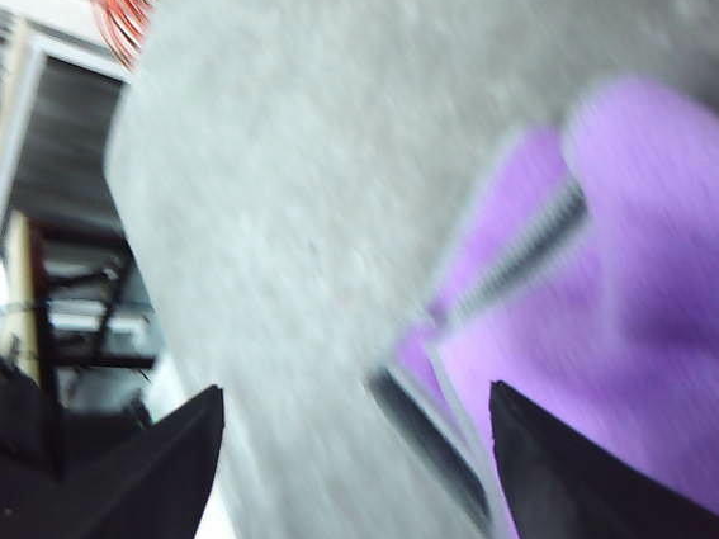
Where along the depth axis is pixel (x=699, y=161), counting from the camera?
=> about 13.6 centimeters
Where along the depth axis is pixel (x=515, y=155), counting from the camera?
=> about 19.0 centimeters
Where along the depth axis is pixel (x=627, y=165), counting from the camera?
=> about 14.8 centimeters
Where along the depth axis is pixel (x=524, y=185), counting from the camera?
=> about 18.2 centimeters
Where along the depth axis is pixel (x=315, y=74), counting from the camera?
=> about 31.5 centimeters
